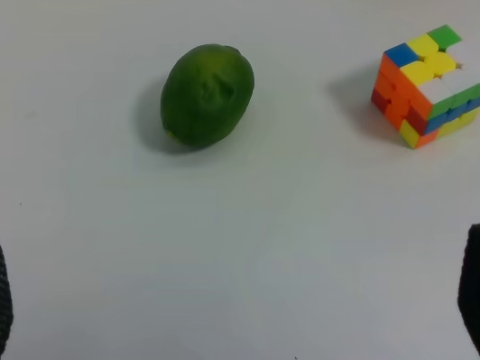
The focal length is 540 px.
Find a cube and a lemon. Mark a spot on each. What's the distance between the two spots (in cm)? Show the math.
Cube: pixel (431, 87), depth ≈ 30.8 cm
Lemon: pixel (207, 95), depth ≈ 31.8 cm
Offset in the image plane ≈ 12.7 cm
Depth offset = 31.8 − 30.8 = 1.0 cm
Straight-line distance = √(offset in the image plane² + depth offset²) = √(12.7² + 1.0²) = 12.7 cm
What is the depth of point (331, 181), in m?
0.332
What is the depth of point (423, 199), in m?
0.320
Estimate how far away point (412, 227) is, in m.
0.311
